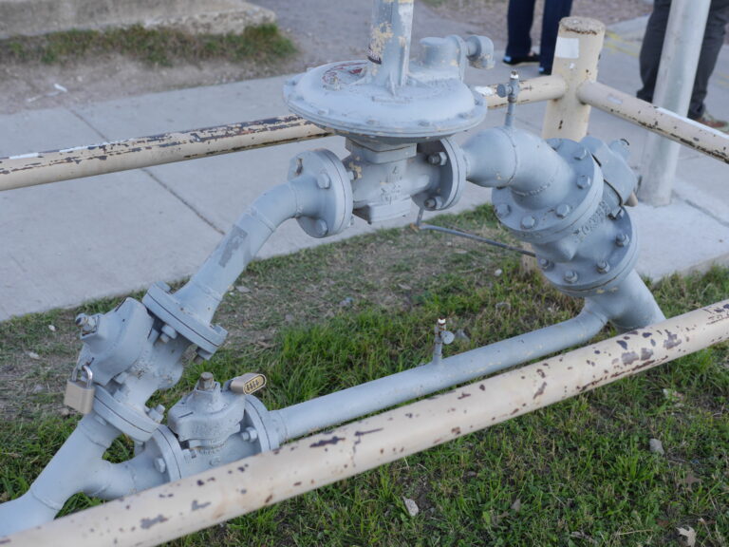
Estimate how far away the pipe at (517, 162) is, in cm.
209.0
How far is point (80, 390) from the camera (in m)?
1.722
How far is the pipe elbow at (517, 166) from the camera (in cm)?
209.0
